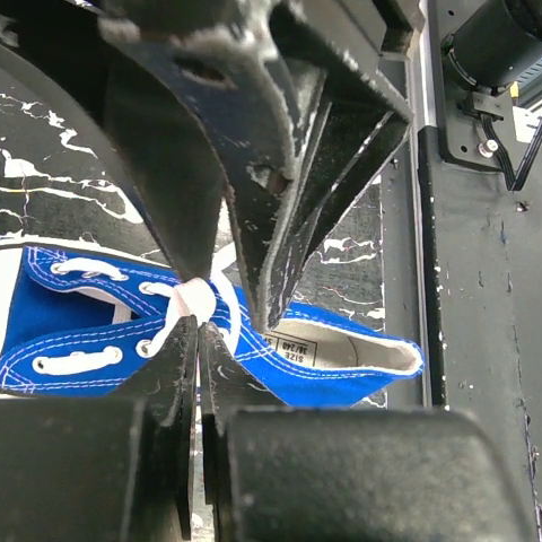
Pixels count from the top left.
> so is the blue shoe left of the tool tip or what
(yes/no)
yes
> what's the forward distance to the blue shoe from the fingertips along the tool axis
(in centimetres) Answer in a sentence.
The blue shoe is 3.6 centimeters ahead.
